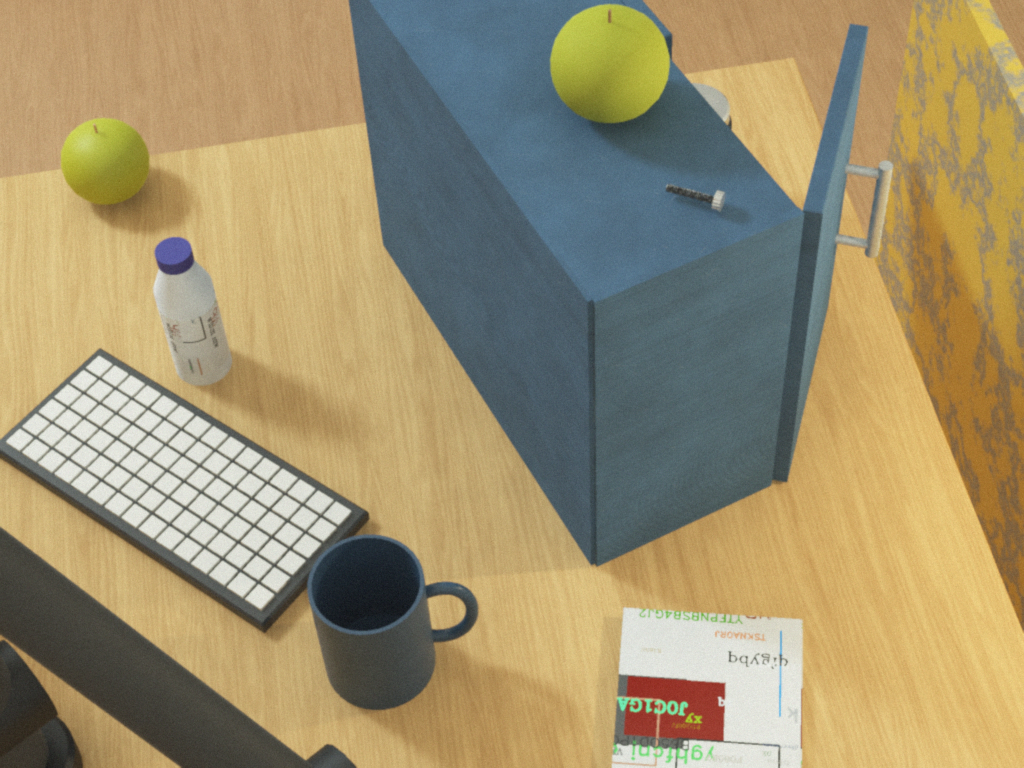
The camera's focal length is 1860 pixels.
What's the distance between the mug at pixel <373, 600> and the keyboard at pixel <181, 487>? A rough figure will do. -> About 0.2 m apart.
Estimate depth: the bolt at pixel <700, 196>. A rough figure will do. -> The camera is 1.3 m from the bolt at pixel <700, 196>.
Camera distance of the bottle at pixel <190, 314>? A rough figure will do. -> 1.5 m or so.
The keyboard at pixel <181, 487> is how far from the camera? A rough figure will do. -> Around 1.5 m.
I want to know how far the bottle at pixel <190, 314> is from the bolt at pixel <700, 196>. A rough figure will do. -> Just about 0.5 m.
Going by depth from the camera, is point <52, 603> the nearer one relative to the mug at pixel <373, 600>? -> yes
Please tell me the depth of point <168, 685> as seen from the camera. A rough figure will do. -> 1.2 m, roughly.
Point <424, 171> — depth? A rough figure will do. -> The camera is 1.5 m from point <424, 171>.
